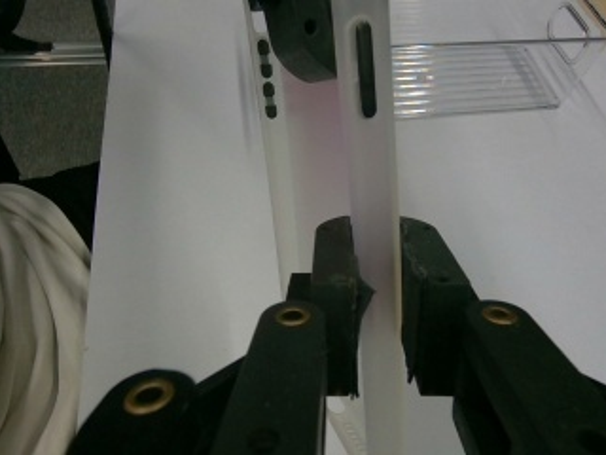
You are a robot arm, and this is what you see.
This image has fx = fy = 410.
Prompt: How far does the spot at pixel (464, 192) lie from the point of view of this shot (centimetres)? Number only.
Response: 31

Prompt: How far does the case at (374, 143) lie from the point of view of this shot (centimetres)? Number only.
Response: 7

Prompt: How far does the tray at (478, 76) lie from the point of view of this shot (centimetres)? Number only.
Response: 37

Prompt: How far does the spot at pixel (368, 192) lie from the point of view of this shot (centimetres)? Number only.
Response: 8

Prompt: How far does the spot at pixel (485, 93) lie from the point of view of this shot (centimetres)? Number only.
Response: 36

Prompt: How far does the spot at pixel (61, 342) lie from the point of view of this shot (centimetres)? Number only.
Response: 31

